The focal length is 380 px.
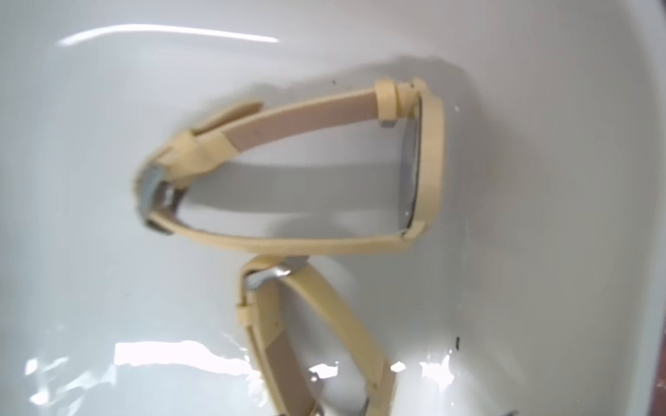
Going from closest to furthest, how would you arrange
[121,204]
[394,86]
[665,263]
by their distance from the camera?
[665,263]
[394,86]
[121,204]

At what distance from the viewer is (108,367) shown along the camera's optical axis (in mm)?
126

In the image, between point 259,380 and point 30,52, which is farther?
point 259,380

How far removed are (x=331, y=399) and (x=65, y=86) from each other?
11.6 cm

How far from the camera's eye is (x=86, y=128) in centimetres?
11.5

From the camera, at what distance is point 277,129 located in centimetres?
11.0

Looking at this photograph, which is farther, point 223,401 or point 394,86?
point 223,401

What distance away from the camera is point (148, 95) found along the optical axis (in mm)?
113

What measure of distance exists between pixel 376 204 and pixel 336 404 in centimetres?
6.6

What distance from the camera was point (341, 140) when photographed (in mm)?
116

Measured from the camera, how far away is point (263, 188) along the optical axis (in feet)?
0.390

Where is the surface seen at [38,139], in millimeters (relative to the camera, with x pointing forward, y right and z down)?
(115, -77, -17)

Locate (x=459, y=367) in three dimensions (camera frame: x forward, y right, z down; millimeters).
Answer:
(129, 45, 53)

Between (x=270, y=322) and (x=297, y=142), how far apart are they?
0.051m

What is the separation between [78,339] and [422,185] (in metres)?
0.111

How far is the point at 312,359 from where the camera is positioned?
129 mm

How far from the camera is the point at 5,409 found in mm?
124

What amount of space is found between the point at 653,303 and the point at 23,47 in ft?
0.498

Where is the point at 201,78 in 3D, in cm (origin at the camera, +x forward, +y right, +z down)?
(11.3, -3.5, -3.3)

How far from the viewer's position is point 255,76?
0.369ft

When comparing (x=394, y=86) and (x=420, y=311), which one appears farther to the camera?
(x=420, y=311)

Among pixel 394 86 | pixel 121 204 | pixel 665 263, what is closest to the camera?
pixel 665 263

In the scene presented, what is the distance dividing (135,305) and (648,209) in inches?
5.27
